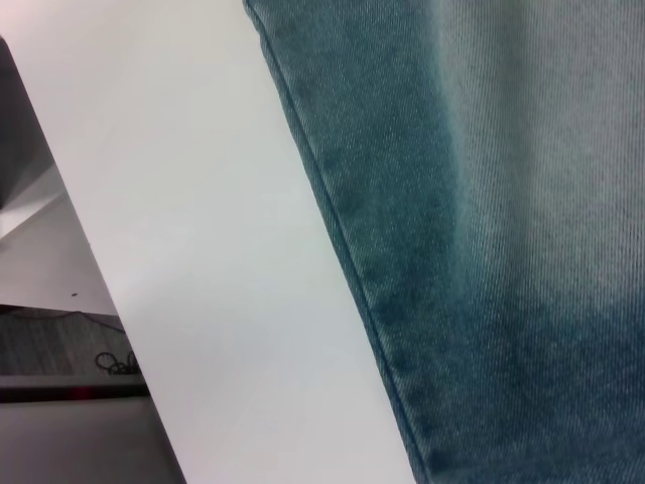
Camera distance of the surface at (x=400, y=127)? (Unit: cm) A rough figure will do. About 24 centimeters.
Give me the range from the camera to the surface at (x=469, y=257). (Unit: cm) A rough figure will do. About 22 centimeters.
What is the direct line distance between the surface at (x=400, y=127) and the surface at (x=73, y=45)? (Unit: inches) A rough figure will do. About 9 inches.
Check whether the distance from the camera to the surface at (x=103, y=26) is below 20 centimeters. No.
